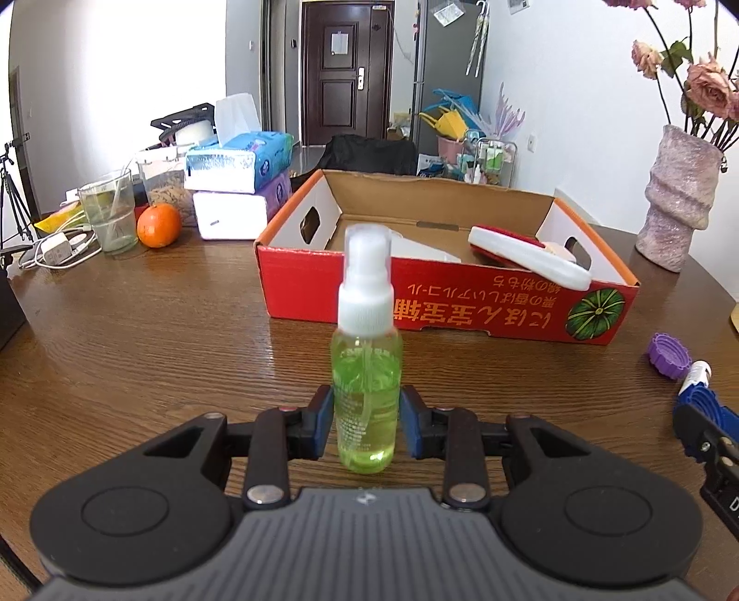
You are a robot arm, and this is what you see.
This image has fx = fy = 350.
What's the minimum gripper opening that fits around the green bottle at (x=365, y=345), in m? 0.03 m.
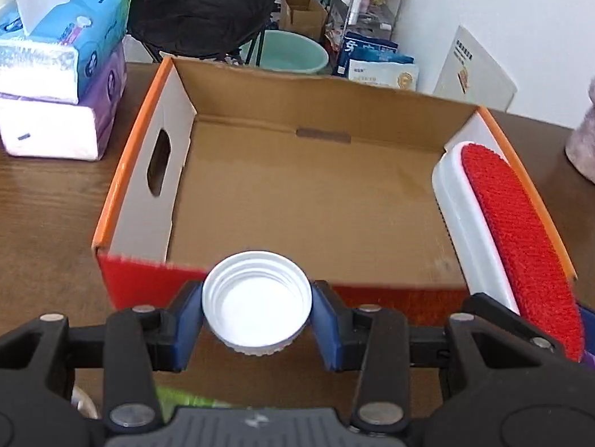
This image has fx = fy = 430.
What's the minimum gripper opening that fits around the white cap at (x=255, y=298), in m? 0.03 m.
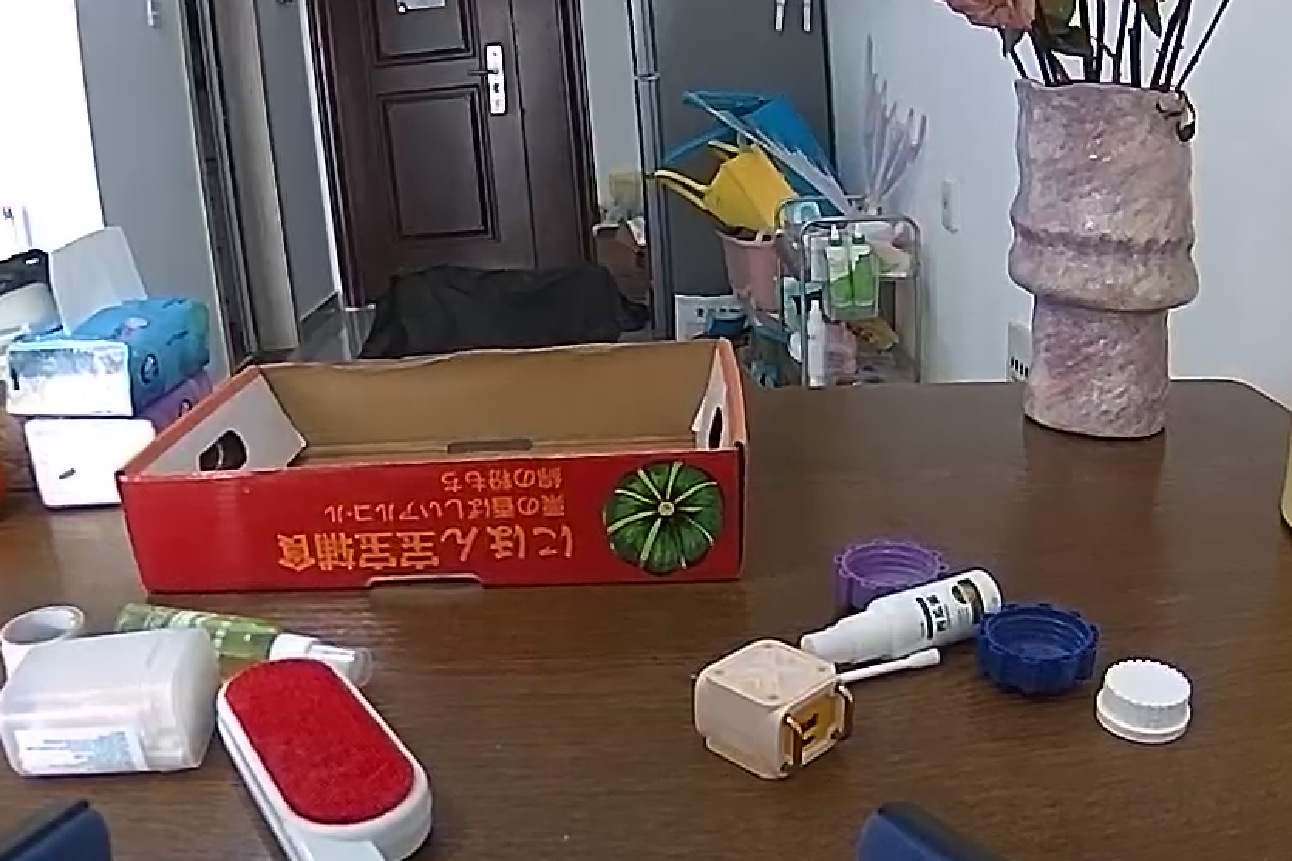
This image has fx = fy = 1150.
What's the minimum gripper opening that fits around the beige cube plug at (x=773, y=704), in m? 0.06 m.
